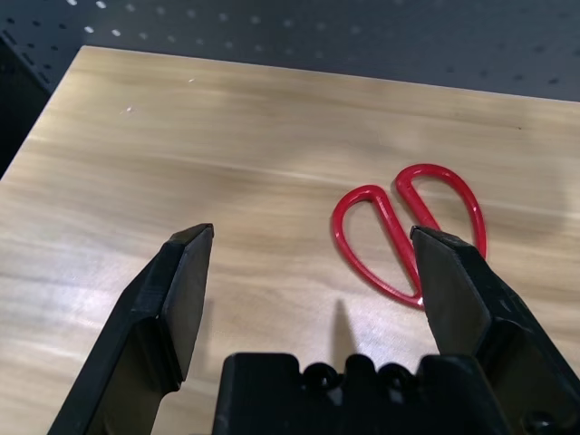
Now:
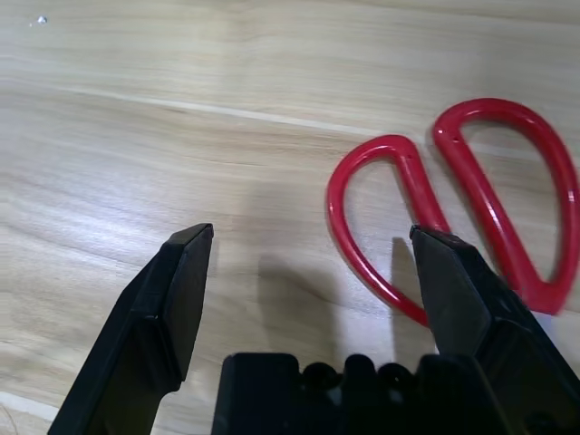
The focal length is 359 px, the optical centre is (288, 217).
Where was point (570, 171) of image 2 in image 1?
[476, 206]
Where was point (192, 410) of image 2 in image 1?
hidden
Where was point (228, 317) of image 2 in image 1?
[270, 305]
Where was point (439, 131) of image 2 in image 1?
[399, 183]
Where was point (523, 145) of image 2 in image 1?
[449, 191]
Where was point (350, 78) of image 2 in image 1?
[339, 150]
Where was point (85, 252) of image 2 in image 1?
hidden
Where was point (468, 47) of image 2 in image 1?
[411, 133]
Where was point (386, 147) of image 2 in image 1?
[367, 192]
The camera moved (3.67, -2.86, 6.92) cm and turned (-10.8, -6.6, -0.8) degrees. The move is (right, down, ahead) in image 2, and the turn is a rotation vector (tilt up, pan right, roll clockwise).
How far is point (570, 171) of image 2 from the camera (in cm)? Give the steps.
Same point in image 1: (476, 206)
Lens distortion: small
Corrected for the turn = (476, 206) rotated by (10.8, 6.6, 0.8) degrees = (539, 137)
Parallax in y = 137 - 171 = -34 px
Pixels from centre = 137 - 217 = -80 px
Depth = (focal length × move down - pixels from centre × move ahead) / parallax = (359 × (-2.86) - (-80) × 6.92) / (-34) = (-1026.74 - (-553.6)) / (-34) = -473.14 / (-34) = 13.9 cm
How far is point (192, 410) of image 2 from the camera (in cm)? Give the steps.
Same point in image 1: hidden, so can't triangulate
Depth ≈ 13.2 cm
